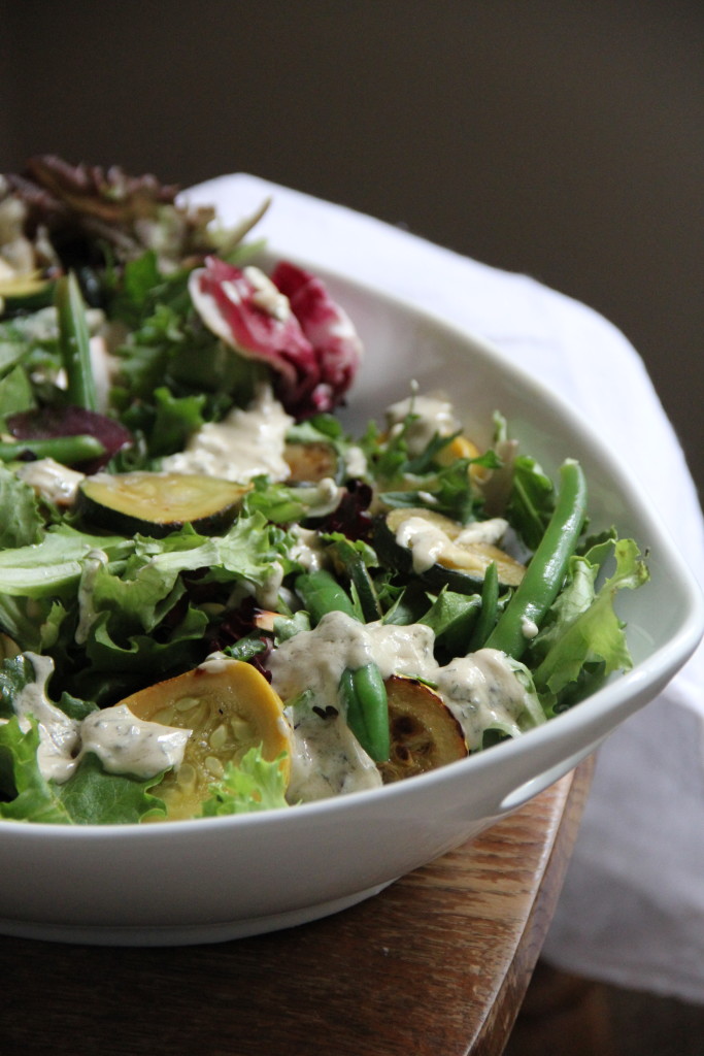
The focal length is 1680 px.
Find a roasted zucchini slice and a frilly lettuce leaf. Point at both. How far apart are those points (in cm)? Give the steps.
Roasted zucchini slice: at (214, 727), depth ≈ 43.2 cm
Frilly lettuce leaf: at (585, 627), depth ≈ 44.4 cm
Difference in the image plane ≈ 10.0 cm
Depth difference = 44.4 − 43.2 = 1.2 cm
Distance = √(difference in the image plane² + depth difference²) = √(10.0² + 1.2²) = 10.1 cm
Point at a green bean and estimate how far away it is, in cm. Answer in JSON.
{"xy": [544, 565], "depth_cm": 47.4}
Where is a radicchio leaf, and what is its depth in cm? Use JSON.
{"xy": [281, 331], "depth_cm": 59.9}
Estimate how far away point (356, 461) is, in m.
0.565
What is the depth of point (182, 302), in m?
0.609
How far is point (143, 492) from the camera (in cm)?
51.0
